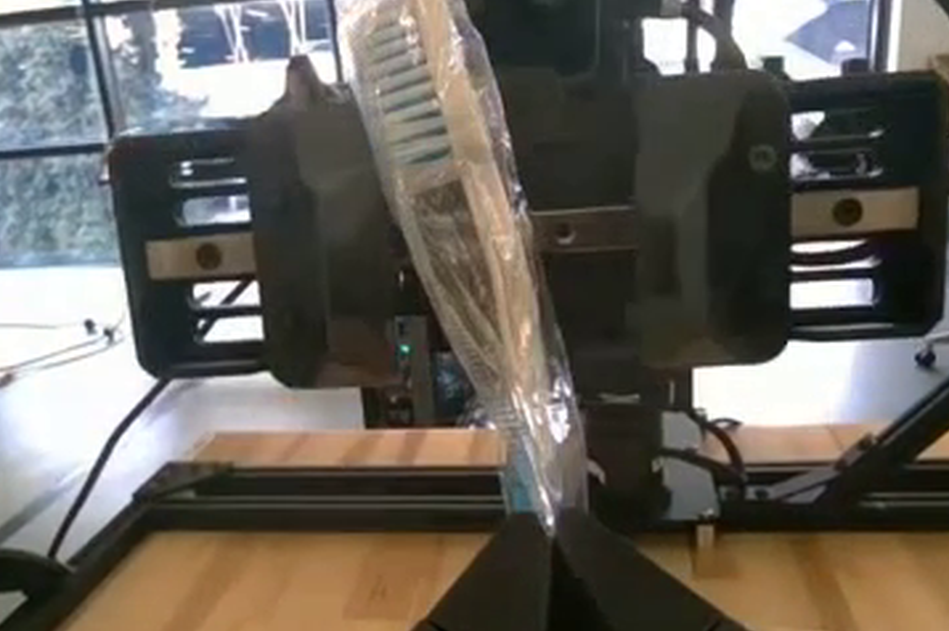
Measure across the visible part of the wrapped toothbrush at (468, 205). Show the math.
Real size ≈ 1.7 cm
Edge pixels: (401, 228), (522, 187)
Apparent size = √((522 - 401)² + (228 - 187)²) = 128 px
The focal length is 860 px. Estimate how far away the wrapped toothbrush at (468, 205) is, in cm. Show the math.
Distance = focal length · real size / apparent size = 860 · 1.7 / 128 = 11.4 cm
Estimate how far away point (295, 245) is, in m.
0.18
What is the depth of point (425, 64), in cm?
11.7
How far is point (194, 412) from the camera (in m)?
3.29
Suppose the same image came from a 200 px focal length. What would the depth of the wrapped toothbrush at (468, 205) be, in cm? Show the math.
Distance = focal length · real size / apparent size = 200 · 1.7 / 128 = 2.7 cm
